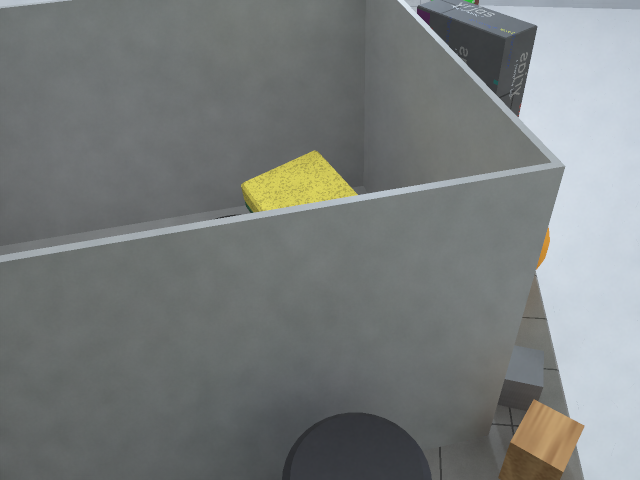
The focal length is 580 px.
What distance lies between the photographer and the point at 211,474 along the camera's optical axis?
0.351m

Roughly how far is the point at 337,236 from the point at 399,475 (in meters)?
0.107

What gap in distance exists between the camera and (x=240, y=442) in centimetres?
33.6

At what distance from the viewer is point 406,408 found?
352 millimetres

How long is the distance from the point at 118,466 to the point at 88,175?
0.298m

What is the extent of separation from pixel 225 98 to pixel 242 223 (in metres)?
0.311

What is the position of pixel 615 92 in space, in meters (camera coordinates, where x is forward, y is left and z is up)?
(2.473, -1.252, 0.625)

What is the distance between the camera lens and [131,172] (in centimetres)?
54.3

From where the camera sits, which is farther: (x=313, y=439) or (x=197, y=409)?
(x=197, y=409)

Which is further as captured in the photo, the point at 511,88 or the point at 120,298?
the point at 511,88

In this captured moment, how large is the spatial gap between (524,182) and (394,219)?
5.9 centimetres

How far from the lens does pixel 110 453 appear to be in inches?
12.38

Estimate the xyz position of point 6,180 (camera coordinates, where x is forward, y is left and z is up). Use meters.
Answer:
(0.520, 0.280, 0.053)

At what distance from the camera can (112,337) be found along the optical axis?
0.848 feet

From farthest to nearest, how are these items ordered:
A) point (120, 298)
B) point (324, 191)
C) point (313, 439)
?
point (324, 191)
point (313, 439)
point (120, 298)

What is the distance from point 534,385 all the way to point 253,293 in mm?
229

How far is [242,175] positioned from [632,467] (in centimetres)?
114.2

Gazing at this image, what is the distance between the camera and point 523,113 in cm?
237.2

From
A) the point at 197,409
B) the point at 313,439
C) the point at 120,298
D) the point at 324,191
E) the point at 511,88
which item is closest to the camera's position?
the point at 120,298

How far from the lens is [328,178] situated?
1.385 feet

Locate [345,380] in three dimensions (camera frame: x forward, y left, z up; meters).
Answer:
(0.319, -0.014, -0.077)

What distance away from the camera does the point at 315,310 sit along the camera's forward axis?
0.908ft
